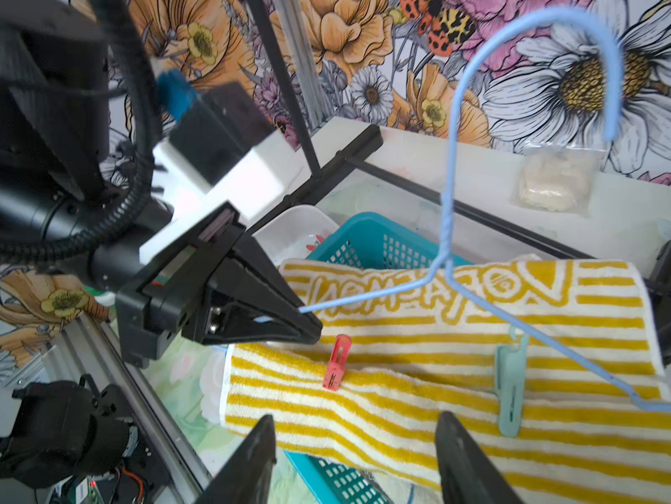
Prompt: Someone behind the camera has a finger on the red clothespin at pixel (335,368). Should I tell them to slide it left or right to reach the mint clothespin at pixel (511,358)?
Response: Right.

Prompt: Would moving the mint clothespin at pixel (511,358) leftward in the camera view bring it horizontally closer to the red clothespin at pixel (335,368)?
Response: Yes.

